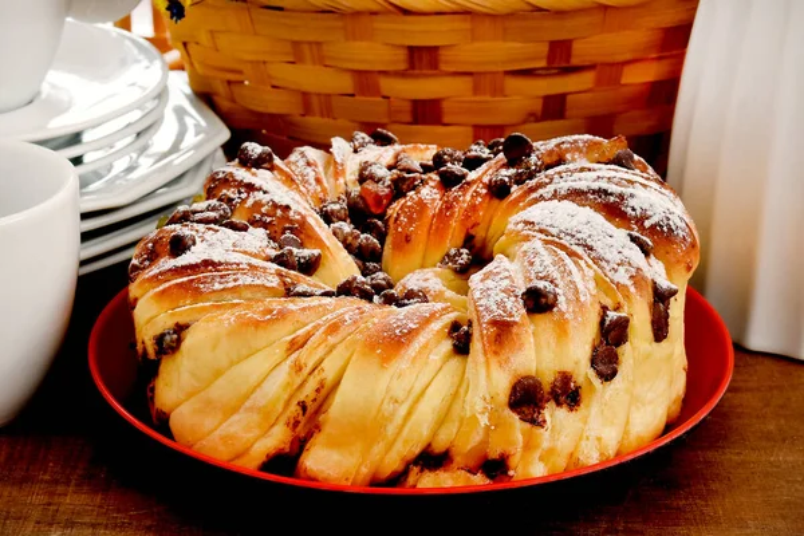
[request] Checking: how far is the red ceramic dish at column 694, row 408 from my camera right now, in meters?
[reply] 0.613 meters
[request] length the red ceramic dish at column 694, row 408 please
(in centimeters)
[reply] 27.0 centimeters
